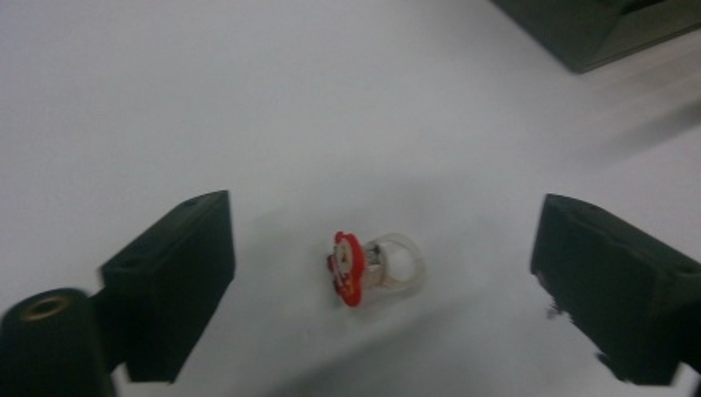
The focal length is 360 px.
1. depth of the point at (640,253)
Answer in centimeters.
6.5 cm
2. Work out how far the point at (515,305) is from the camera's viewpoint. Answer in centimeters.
12.8 cm
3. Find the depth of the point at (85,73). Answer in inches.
7.5 in
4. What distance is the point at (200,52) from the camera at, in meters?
0.198 m
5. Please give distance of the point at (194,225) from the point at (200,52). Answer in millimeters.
155 mm
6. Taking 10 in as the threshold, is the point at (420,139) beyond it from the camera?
no
